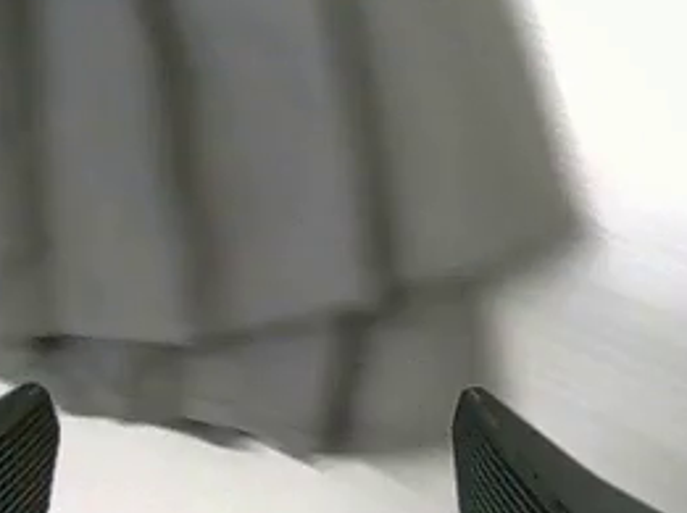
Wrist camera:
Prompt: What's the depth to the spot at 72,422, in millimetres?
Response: roughly 400 millimetres

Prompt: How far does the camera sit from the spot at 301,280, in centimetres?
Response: roughly 31.1 centimetres

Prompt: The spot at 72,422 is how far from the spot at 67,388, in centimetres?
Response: roughly 4.8 centimetres

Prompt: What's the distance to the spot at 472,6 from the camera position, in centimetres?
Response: roughly 29.5 centimetres

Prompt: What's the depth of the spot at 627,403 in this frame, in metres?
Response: roughly 0.296 metres

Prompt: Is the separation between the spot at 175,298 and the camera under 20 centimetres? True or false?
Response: false

